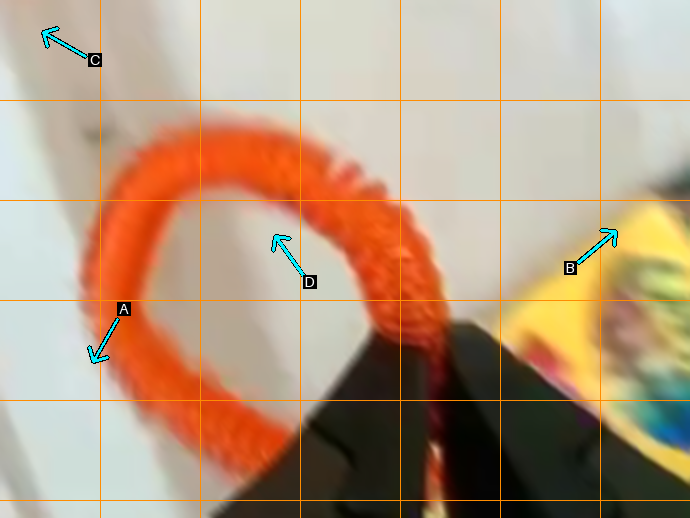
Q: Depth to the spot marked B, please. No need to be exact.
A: 19 cm.
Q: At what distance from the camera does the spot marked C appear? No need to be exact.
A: 20 cm.
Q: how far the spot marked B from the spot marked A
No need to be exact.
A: 13 cm.
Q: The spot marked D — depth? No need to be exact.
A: 20 cm.
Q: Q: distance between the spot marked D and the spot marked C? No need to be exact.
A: 7 cm.
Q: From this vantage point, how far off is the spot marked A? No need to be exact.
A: 22 cm.
